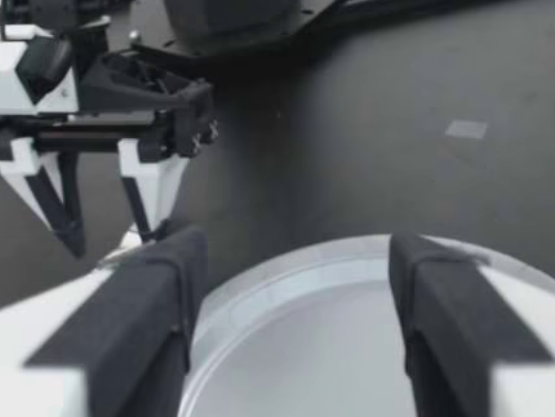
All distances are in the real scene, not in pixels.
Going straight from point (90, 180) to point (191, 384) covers 24.4 centimeters.
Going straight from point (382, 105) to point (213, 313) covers 24.6 centimeters.
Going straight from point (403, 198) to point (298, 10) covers 27.8 centimeters.
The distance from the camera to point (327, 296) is 48.1 centimeters.
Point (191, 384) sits 44.7 centimeters from the camera.
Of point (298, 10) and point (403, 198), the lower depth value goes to point (403, 198).
